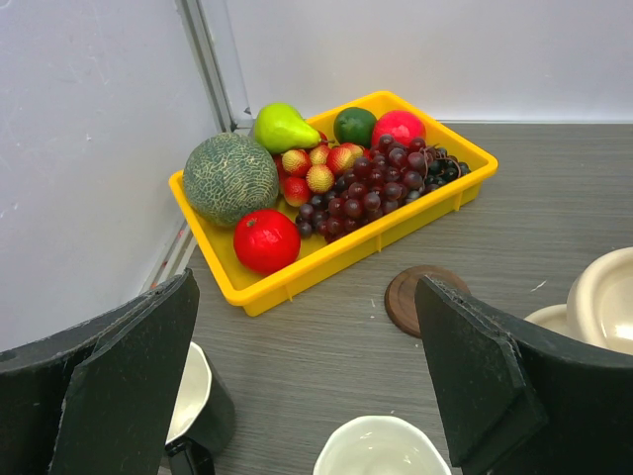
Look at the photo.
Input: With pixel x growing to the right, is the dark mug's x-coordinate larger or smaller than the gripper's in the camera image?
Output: smaller
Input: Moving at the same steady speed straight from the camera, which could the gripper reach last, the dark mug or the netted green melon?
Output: the netted green melon
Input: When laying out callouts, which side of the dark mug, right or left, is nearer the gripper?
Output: right
